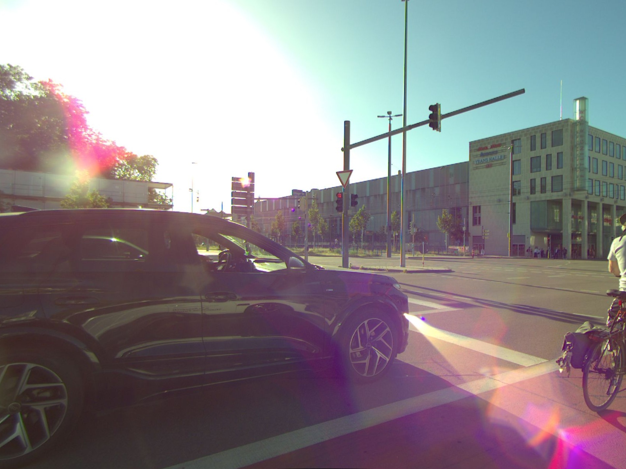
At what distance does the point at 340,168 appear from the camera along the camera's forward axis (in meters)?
16.4

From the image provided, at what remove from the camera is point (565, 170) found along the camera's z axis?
58769mm

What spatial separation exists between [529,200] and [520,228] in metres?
4.64

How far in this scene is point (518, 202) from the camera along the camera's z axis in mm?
64729

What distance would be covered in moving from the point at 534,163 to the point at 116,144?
70.1 m

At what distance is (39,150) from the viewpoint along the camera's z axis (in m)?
51.1

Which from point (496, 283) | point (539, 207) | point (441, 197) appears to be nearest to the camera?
point (496, 283)

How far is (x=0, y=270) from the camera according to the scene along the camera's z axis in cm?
258

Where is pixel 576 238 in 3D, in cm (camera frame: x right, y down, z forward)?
(4987, 64, 7105)

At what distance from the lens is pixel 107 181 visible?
147 ft

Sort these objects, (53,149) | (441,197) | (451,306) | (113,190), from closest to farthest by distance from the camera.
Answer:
(451,306), (113,190), (53,149), (441,197)

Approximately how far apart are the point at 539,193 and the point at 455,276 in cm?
5805

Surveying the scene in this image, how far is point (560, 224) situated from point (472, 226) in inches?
611

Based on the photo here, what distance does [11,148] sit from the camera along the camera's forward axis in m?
50.2

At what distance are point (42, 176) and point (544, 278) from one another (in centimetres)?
4680

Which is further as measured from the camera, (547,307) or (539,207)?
(539,207)

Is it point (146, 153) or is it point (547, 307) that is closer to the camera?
point (547, 307)

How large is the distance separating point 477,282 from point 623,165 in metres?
78.4

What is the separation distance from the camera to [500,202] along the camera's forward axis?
6738cm

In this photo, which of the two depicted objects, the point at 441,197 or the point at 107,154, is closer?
the point at 107,154

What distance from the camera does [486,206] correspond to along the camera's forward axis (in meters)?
69.6

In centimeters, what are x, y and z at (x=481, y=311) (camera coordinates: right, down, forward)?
(340, 149, 764)

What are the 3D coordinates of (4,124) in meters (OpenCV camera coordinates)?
(-35.88, -12.28, 46.42)
